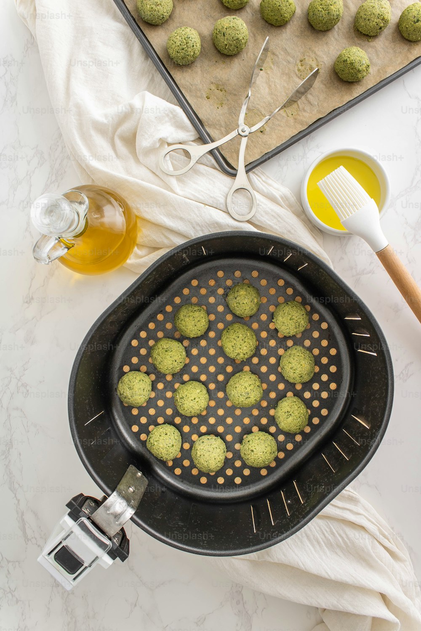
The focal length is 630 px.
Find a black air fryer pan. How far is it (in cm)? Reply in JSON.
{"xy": [238, 484], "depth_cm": 56.0}
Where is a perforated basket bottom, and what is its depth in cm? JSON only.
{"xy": [223, 368], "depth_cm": 55.9}
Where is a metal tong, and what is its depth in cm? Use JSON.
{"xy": [243, 133], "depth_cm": 52.6}
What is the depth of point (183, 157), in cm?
54.9
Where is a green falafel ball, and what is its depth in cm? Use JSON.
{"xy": [238, 341], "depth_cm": 53.9}
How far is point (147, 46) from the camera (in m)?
0.54
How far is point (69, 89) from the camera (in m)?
0.54
